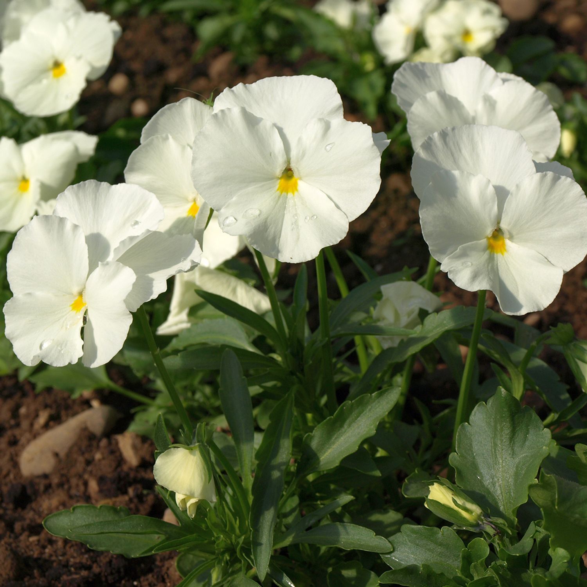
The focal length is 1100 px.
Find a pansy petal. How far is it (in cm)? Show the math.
Position in the image: (285, 102)
Edges: (215, 101), (341, 104)
Apparent size = sqrt((341 - 215)^2 + (104 - 101)^2) = 126 px
True size ≈ 3.7 cm
Depth = focal length * true size / apparent size = 1100 * 3.7 / 126 = 32.3 cm
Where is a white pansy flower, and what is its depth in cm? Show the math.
Position in the image: (89, 272)
Edges: (16, 355), (155, 198)
Apparent size = sqrt((155 - 16)^2 + (355 - 198)^2) = 210 px
True size ≈ 6.1 cm
Depth = focal length * true size / apparent size = 1100 * 6.1 / 210 = 32.0 cm
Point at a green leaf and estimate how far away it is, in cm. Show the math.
Position in the image: (270, 481)
Edges: (260, 578), (290, 391)
Apparent size = sqrt((290 - 260)^2 + (578 - 391)^2) = 189 px
True size ≈ 6.2 cm
Depth = focal length * true size / apparent size = 1100 * 6.2 / 189 = 36.1 cm
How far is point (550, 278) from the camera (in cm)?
32.1
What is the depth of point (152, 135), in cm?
34.5
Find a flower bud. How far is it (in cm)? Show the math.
Position in the image: (185, 477)
Edges: (166, 450), (211, 502)
Apparent size = sqrt((211 - 166)^2 + (502 - 450)^2) = 69 px
True size ≈ 2.0 cm
Depth = focal length * true size / apparent size = 1100 * 2.0 / 69 = 31.9 cm
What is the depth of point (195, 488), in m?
0.32
